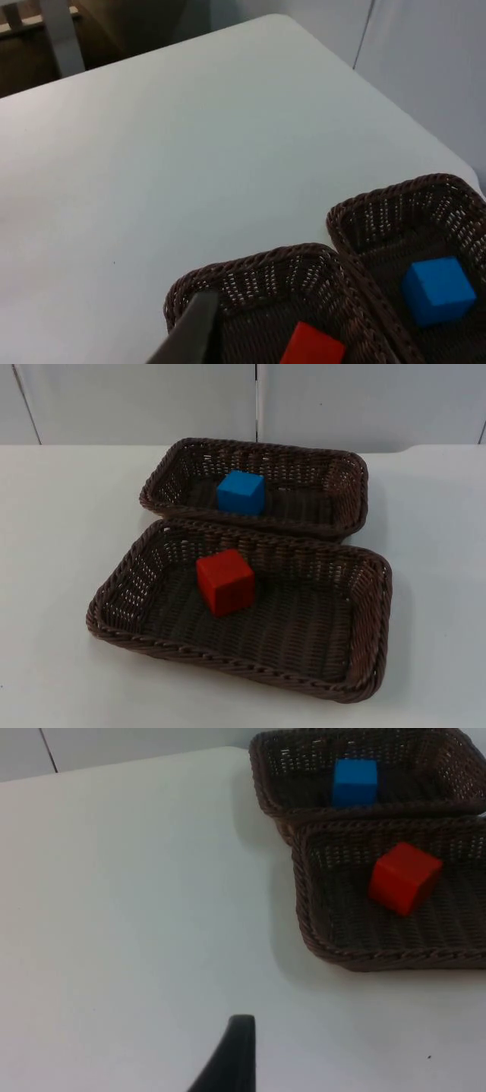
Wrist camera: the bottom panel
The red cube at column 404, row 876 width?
6.9 cm
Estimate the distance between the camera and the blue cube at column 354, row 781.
56.0 cm
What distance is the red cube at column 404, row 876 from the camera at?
46.1 cm
